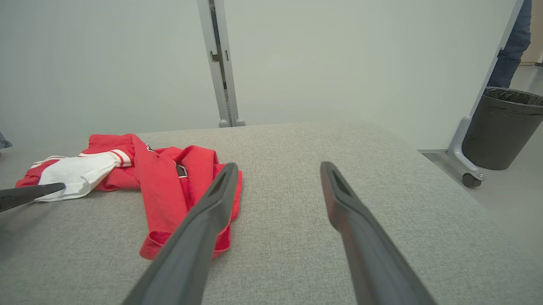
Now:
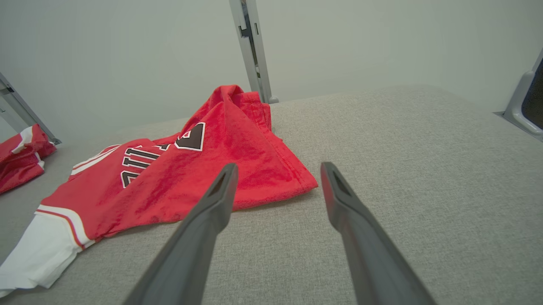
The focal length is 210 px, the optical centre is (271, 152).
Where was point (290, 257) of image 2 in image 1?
hidden
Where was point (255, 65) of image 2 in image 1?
[224, 89]
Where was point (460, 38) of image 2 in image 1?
[407, 83]
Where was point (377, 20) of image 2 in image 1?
[336, 61]
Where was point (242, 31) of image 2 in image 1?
[213, 56]
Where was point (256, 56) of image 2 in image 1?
[226, 80]
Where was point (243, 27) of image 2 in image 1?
[214, 52]
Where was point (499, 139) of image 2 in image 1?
[413, 176]
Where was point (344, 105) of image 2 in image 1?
[292, 135]
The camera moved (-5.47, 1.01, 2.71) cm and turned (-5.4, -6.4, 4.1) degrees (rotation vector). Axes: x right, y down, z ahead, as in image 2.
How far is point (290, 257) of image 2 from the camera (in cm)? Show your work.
Same point in image 1: hidden, so can't triangulate
Depth by eye: about 20.5 cm
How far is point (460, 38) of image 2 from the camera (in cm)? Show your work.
Same point in image 1: (407, 83)
Lens distortion: too large to triangulate
Depth by eye: about 68.9 cm
